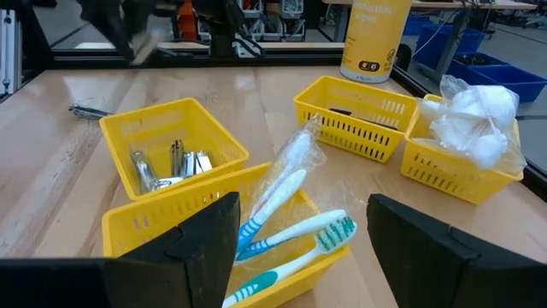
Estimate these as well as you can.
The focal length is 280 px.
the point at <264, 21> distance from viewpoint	204 cm
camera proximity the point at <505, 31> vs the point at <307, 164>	the point at <307, 164>
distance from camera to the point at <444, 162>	30 cm
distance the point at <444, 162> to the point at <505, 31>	524 cm
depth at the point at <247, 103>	48 cm
